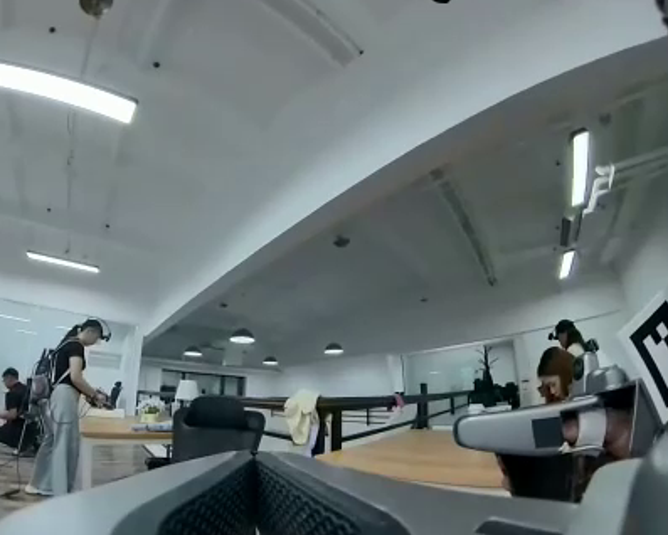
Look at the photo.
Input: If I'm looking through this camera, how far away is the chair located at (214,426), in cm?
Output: 104.2 cm
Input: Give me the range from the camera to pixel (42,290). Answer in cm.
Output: 271.9 cm
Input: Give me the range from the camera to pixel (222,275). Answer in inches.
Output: 91.4 in
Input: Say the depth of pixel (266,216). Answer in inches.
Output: 83.5 in
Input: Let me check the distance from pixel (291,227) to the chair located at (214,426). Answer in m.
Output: 1.384 m
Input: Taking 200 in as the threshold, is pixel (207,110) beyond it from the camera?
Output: no
